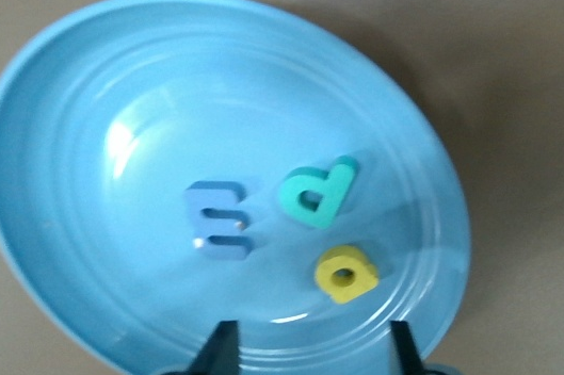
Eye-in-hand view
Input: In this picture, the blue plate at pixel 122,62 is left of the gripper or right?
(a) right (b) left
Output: (b)
